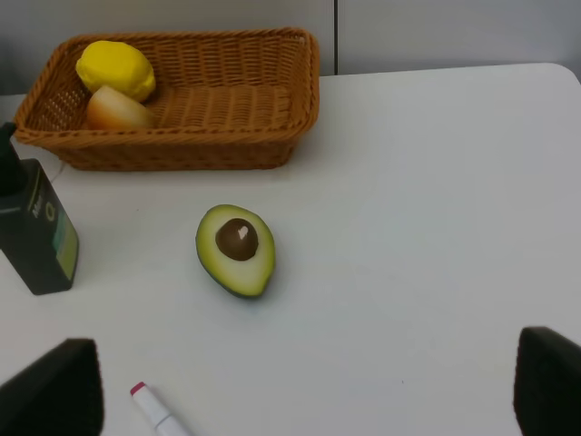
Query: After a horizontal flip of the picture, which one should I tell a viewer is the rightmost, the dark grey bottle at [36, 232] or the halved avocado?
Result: The dark grey bottle
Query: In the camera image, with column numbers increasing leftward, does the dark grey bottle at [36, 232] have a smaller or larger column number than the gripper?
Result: Larger
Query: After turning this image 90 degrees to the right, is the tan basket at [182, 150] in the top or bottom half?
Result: Top
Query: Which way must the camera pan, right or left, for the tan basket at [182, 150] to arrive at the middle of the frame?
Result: Left
